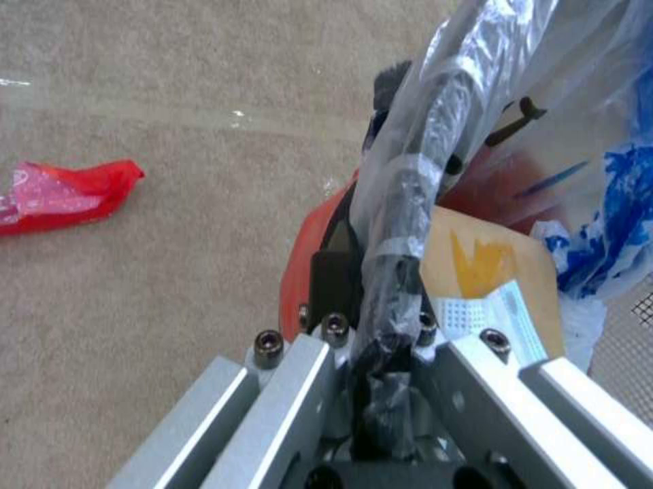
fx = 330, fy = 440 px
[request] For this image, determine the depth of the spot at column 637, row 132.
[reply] 17.3 cm
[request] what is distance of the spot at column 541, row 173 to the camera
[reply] 19.9 cm
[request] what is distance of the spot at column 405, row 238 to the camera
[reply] 9.6 cm
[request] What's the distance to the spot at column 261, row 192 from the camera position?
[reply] 52.3 cm
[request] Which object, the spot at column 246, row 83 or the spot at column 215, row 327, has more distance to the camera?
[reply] the spot at column 246, row 83
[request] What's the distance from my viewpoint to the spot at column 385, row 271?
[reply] 9.5 cm
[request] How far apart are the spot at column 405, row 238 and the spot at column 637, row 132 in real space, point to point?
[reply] 16.6 cm
